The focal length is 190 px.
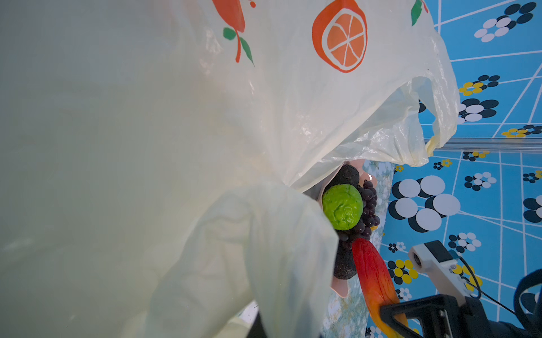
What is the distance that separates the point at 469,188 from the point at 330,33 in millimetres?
843

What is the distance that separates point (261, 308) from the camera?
0.070m

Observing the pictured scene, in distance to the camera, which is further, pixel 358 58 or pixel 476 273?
pixel 476 273

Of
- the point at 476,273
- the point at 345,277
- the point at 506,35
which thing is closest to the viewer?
the point at 345,277

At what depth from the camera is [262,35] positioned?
12.1 cm

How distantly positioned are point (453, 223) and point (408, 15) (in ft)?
2.448

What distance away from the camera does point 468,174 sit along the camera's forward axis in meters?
0.697

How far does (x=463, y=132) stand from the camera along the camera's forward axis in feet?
2.289

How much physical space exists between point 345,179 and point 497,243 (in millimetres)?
639

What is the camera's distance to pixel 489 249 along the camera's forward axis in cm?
59.3

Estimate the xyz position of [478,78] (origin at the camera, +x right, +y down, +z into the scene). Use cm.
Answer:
(53.0, -19.9, 51.2)

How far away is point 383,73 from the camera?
0.670ft

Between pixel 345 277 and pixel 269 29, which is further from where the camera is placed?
pixel 345 277

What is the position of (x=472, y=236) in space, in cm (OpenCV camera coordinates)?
(62.6, 25.0, 62.7)

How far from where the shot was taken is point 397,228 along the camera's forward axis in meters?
0.758

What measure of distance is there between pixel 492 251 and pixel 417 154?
22.70 inches

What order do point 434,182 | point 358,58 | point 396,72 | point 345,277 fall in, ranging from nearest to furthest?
point 358,58, point 396,72, point 345,277, point 434,182

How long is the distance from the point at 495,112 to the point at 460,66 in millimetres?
223

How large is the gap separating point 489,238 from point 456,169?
233 millimetres

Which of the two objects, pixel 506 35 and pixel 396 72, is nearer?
pixel 396 72

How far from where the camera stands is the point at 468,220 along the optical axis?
2.123 feet

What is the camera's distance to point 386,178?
28.71 inches

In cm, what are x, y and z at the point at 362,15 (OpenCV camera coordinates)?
(7.4, -12.3, 17.7)
